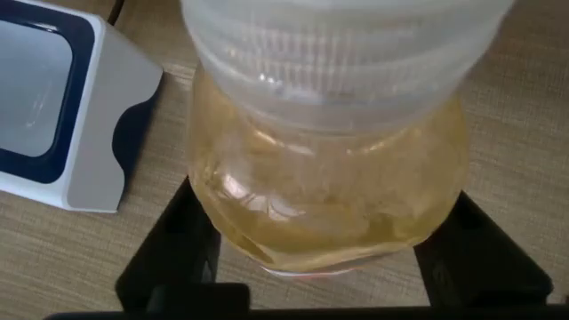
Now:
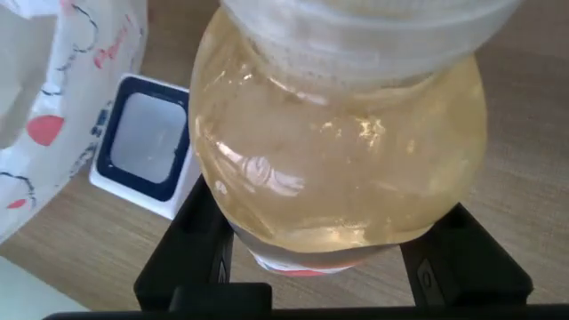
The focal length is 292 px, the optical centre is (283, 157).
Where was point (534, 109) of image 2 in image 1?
[519, 45]
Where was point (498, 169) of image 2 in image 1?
[483, 115]
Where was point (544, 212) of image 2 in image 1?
[532, 162]
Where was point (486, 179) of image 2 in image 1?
[472, 127]
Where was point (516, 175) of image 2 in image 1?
[503, 121]
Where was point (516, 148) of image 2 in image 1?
[502, 91]
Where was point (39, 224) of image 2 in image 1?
out of view
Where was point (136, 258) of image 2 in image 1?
[29, 266]
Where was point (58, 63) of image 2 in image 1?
out of view
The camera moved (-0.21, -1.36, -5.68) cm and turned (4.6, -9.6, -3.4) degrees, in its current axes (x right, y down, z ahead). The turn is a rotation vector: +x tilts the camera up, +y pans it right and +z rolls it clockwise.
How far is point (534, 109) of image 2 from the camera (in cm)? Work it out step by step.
Match in image 1: (519, 45)
Lens distortion: small
Without the rotation = (519, 45) rotated by (-4.6, 9.6, 3.4) degrees = (612, 72)
Disparity in x = 612 - 534 = 78 px
Pixels from centre = 612 - 283 = 329 px
Depth = (focal length * move right - pixels from centre * move ahead) / disparity = (292 * (-0.21) - 329 * (-5.68)) / 78 = (-61.32 - (-1868.72)) / 78 = 1807.4 / 78 = 23.2 cm
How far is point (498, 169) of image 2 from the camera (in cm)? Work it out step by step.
Match in image 1: (483, 115)
Lens distortion: small
Without the rotation = (483, 115) rotated by (-4.6, 9.6, 3.4) degrees = (565, 149)
Disparity in x = 565 - 498 = 67 px
Pixels from centre = 565 - 283 = 282 px
Depth = (focal length * move right - pixels from centre * move ahead) / disparity = (292 * (-0.21) - 282 * (-5.68)) / 67 = (-61.32 - (-1601.76)) / 67 = 1540.44 / 67 = 23.0 cm
